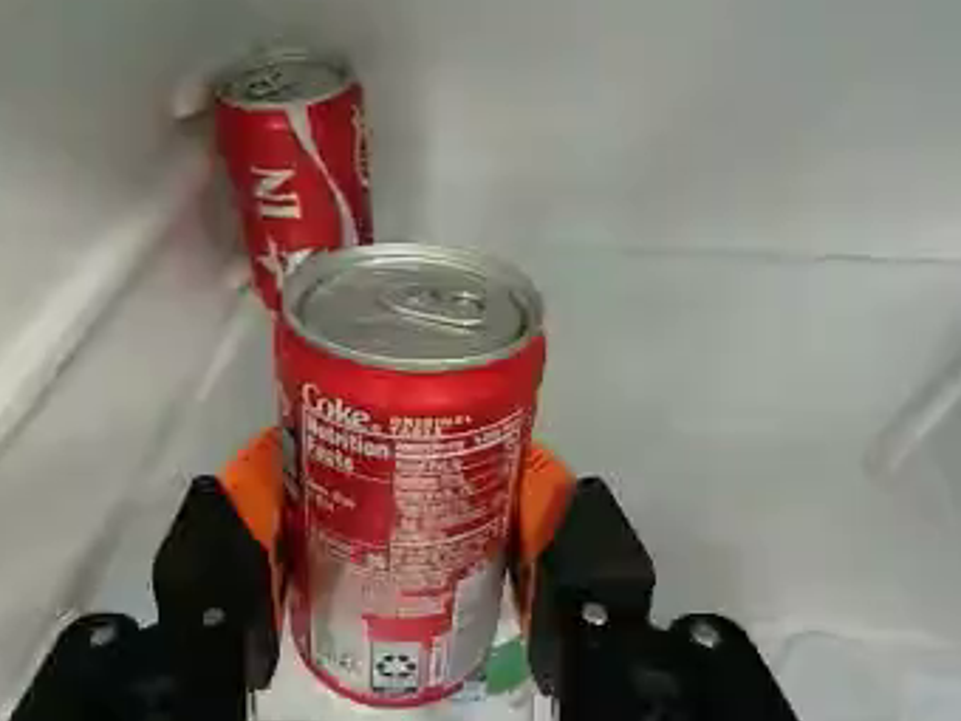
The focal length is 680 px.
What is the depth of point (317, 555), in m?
0.152
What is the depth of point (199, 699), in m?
0.111
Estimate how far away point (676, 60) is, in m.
0.305
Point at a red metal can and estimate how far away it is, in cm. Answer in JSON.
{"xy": [408, 343], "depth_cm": 13.2}
